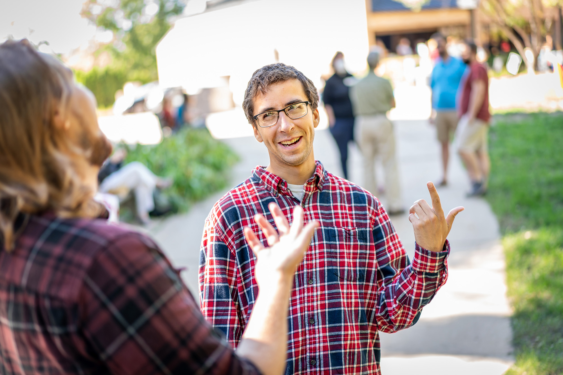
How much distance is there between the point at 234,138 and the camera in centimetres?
1523

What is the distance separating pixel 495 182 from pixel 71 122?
7.95m

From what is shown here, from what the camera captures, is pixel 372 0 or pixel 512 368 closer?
pixel 512 368

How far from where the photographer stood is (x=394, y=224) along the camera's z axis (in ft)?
22.8

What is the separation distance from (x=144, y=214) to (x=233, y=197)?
6361mm

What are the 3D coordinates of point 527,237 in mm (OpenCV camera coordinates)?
(2693, 551, 5828)

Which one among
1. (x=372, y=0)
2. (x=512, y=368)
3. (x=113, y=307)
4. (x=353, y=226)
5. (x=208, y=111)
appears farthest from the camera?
(x=372, y=0)

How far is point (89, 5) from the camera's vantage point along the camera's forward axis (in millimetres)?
8352

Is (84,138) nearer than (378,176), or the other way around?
(84,138)

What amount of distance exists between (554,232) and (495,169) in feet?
11.1

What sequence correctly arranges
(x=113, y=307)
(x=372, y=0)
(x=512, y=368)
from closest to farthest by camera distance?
(x=113, y=307) < (x=512, y=368) < (x=372, y=0)

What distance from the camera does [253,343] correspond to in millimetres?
1194

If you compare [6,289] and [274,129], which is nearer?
[6,289]

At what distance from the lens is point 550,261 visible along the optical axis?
16.3 feet

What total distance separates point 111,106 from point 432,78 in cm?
2673

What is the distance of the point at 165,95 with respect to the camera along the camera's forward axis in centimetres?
1655

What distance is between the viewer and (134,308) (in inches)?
41.1

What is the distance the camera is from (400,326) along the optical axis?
199 centimetres

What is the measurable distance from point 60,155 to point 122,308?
0.34 metres

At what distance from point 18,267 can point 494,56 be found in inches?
1128

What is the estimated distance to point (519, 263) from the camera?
525 centimetres

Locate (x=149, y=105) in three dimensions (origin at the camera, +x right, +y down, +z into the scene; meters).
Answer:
(-5.23, -3.25, 21.09)

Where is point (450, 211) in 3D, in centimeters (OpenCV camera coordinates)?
(61, 9, 193)
